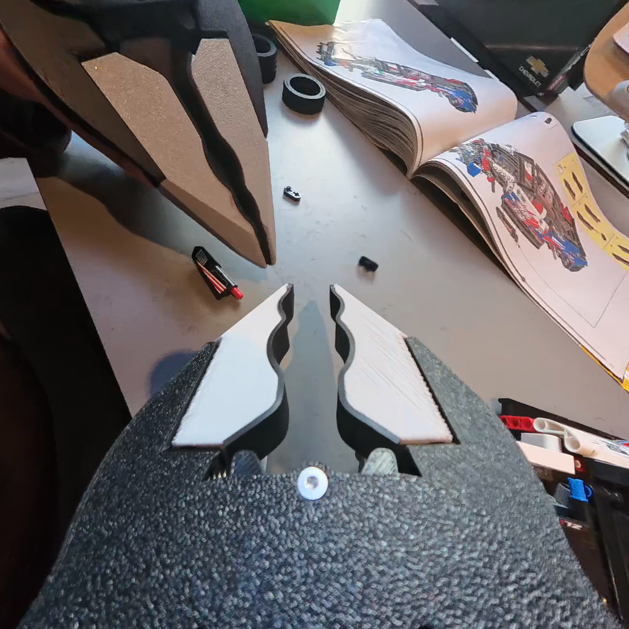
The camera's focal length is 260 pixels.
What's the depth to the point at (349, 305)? I'd say 116 millimeters.
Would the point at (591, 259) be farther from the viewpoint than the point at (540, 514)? yes
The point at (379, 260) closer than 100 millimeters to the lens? no
